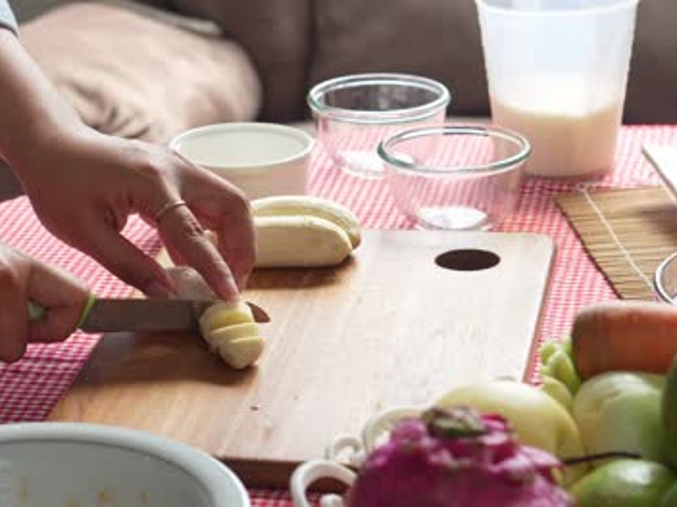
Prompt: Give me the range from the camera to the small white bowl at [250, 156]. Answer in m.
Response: 2.196 m.

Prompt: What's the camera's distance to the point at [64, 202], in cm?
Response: 193.1 cm.

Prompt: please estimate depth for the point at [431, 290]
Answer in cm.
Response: 191.1 cm.

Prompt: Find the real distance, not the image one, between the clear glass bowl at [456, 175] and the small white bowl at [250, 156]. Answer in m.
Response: 0.215 m.

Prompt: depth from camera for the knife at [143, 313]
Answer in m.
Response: 1.822 m.

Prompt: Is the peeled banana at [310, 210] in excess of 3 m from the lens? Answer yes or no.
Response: No.

